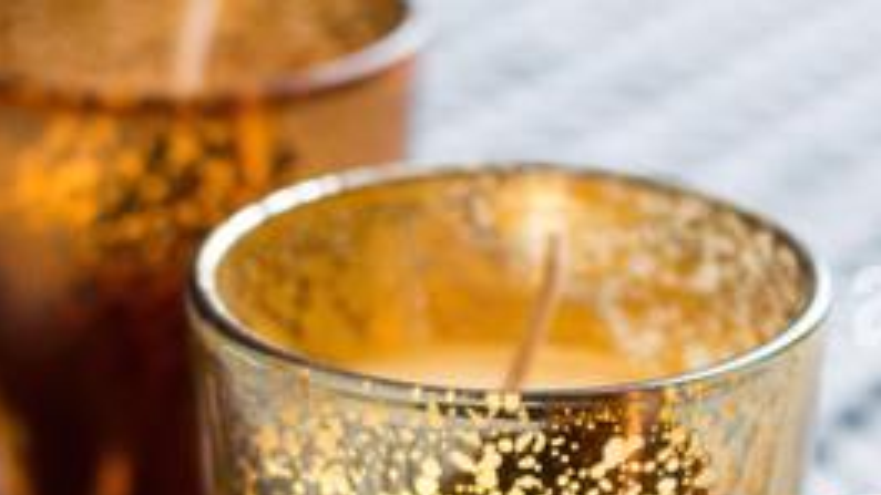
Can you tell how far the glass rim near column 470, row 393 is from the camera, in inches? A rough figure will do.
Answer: 13
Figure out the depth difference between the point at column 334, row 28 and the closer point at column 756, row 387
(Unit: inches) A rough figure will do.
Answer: 4
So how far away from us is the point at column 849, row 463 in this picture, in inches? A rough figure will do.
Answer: 17
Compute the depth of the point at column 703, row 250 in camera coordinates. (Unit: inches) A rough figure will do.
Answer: 14
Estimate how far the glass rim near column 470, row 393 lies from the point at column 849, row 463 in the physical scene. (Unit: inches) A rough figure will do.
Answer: 4
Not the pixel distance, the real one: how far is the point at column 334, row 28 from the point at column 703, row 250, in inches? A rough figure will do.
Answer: 3
